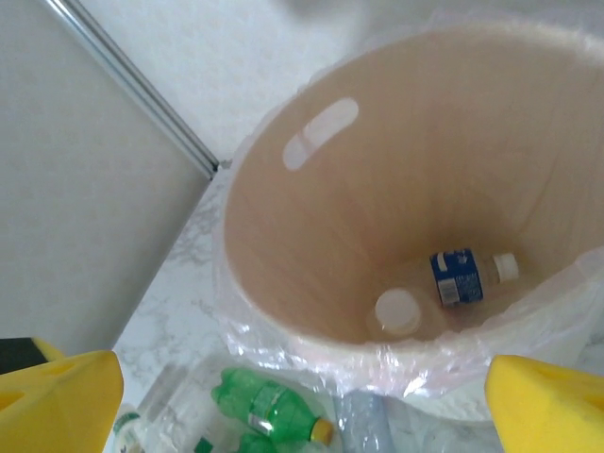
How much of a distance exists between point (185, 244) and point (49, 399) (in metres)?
0.75

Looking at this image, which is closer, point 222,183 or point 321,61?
point 321,61

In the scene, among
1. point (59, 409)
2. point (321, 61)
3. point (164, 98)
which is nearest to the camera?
point (59, 409)

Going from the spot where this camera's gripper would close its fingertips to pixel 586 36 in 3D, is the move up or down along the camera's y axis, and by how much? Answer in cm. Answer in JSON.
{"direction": "up", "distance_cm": 14.8}

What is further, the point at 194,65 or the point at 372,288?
the point at 194,65

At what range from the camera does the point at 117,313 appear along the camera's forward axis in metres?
0.79

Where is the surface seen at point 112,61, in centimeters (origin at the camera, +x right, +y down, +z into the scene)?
(-37.8, -33.5, 73.5)

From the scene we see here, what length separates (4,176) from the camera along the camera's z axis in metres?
0.62

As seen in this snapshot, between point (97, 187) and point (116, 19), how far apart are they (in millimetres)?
317

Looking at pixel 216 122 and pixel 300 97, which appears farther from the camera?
pixel 216 122

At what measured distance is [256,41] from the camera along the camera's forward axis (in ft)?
1.93

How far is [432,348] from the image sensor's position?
0.510ft

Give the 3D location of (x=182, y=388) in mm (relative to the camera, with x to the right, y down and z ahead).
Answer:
(-188, 250, 581)

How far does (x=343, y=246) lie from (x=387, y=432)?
20.2 cm

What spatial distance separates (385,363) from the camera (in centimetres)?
16.4

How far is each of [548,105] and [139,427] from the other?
2.014ft

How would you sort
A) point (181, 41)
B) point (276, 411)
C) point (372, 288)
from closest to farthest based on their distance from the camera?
point (276, 411) < point (372, 288) < point (181, 41)

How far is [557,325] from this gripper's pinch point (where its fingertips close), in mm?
111

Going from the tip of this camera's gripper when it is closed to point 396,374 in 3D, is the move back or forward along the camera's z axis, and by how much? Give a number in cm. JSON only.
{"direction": "forward", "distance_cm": 7.1}

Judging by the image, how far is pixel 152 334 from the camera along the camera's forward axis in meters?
0.68

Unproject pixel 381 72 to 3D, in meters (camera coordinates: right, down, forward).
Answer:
(0.070, -0.137, 0.323)

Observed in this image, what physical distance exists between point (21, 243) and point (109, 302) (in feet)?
0.67

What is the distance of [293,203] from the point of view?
354mm

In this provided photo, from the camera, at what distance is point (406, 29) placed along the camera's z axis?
303 mm

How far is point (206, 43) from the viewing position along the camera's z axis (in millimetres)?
634

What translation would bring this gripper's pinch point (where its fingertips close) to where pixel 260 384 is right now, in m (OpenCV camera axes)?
(-0.053, 0.157, 0.369)

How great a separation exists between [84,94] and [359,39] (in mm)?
544
